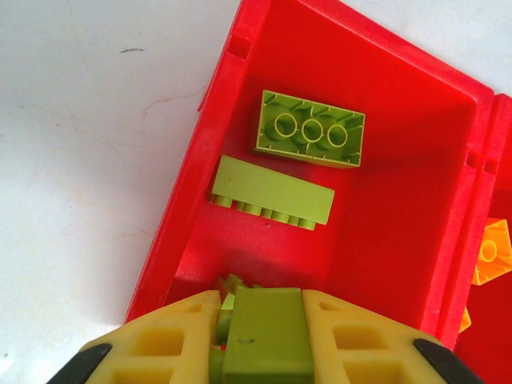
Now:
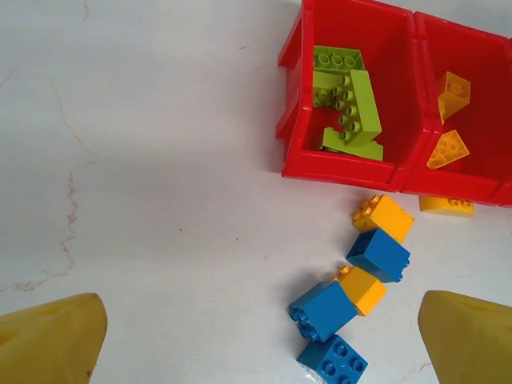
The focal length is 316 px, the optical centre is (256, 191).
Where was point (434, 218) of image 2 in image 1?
out of view
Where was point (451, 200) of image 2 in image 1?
out of view
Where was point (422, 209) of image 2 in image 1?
out of view
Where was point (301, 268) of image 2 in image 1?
out of view
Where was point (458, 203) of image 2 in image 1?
out of view
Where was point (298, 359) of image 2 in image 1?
out of view
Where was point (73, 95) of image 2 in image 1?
out of view
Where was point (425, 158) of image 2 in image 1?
out of view
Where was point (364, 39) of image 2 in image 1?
[376, 106]
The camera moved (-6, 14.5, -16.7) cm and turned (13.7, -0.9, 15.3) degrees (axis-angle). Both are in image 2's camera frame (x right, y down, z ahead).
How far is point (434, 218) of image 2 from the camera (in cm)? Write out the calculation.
Match in image 1: out of view, so can't triangulate
Depth by eye ≈ 33.7 cm
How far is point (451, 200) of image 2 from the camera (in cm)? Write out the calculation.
Match in image 1: out of view, so can't triangulate
Depth by eye ≈ 32.1 cm
